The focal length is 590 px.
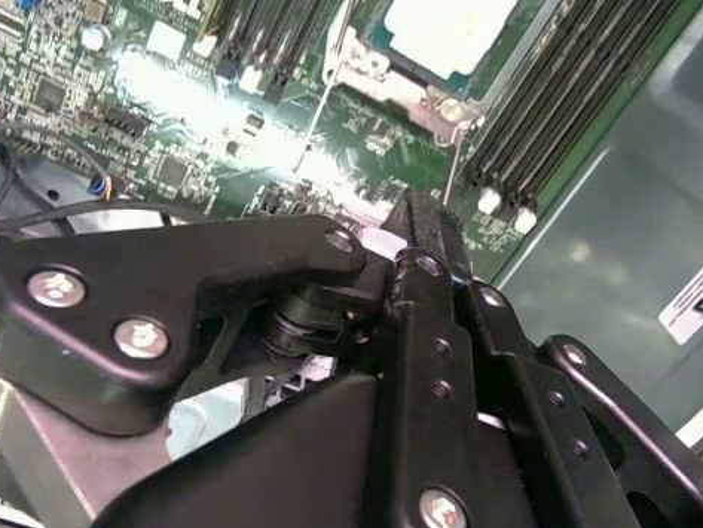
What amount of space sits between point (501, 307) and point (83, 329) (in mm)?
89

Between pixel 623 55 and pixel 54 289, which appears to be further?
pixel 623 55

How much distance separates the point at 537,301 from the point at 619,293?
0.051 metres

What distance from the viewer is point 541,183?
0.887 ft

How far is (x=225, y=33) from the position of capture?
0.237m

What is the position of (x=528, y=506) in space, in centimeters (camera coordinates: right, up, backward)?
(2.4, -3.3, -7.8)

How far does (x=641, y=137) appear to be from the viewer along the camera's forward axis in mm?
240

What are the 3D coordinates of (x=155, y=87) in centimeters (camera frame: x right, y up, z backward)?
(-8.4, 7.6, -25.6)

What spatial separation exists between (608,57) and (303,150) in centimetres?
13.8

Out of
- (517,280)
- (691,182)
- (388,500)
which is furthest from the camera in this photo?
(517,280)

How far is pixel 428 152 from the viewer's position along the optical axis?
10.59 inches

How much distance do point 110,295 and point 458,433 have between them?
0.154 feet

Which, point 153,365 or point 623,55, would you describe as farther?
point 623,55

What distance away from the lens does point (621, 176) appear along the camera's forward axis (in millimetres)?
241

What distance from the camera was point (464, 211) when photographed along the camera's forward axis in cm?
28.3

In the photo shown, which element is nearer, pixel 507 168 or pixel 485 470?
pixel 485 470

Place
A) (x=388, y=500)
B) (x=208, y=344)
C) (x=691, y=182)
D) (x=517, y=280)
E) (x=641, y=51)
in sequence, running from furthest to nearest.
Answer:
(x=517, y=280) > (x=641, y=51) > (x=691, y=182) > (x=208, y=344) > (x=388, y=500)

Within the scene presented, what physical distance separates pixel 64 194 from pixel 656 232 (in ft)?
0.880

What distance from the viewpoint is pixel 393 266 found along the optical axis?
12.6 centimetres

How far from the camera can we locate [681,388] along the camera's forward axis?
0.163 metres

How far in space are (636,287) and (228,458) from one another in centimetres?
18.0

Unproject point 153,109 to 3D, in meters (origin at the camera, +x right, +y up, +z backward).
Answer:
(-0.086, 0.068, -0.261)

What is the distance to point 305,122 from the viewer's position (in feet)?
0.863
